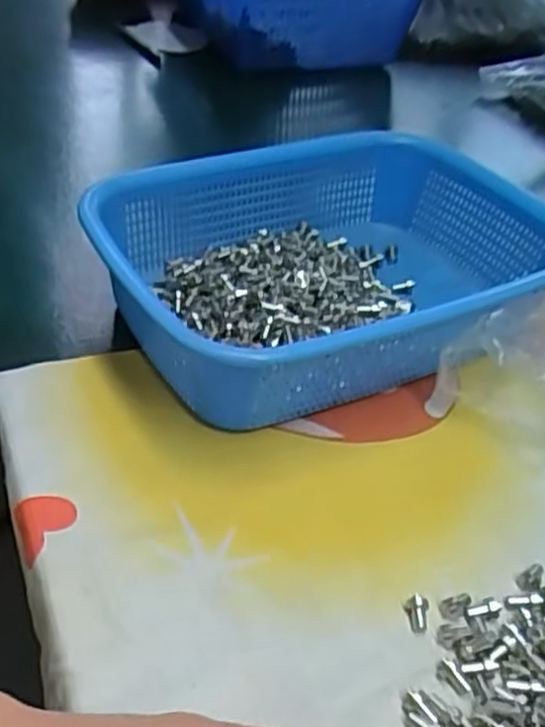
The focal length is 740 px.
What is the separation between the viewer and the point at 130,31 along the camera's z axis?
3.165 feet

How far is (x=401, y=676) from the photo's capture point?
311 millimetres

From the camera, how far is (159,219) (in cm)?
50.9

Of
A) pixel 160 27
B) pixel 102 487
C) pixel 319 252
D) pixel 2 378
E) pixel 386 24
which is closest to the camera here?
pixel 102 487

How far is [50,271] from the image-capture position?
0.534 metres

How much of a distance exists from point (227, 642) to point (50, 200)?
41.4cm

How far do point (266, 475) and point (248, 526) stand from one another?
3.6 centimetres

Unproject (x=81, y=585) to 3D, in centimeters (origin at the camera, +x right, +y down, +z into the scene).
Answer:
(-8.7, 10.1, 32.5)

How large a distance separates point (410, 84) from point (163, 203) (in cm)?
48.8

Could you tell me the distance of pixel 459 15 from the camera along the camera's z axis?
934mm

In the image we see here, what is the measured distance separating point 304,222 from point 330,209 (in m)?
0.022

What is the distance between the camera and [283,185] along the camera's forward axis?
1.790 ft

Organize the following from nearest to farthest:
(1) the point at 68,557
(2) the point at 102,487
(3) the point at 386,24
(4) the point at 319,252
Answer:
(1) the point at 68,557 < (2) the point at 102,487 < (4) the point at 319,252 < (3) the point at 386,24

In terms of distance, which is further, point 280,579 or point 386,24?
point 386,24

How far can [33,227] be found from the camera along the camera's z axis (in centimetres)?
58.4

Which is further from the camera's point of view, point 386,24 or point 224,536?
point 386,24

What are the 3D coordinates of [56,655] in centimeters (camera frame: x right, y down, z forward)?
(-9.2, 12.4, 30.2)

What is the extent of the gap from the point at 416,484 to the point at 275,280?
0.166m

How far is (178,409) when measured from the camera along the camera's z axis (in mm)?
432

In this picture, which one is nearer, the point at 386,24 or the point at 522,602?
the point at 522,602

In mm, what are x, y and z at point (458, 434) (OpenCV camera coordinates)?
(105, 41, 430)

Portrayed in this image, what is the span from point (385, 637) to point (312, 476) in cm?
9.9

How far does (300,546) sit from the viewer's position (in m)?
0.360
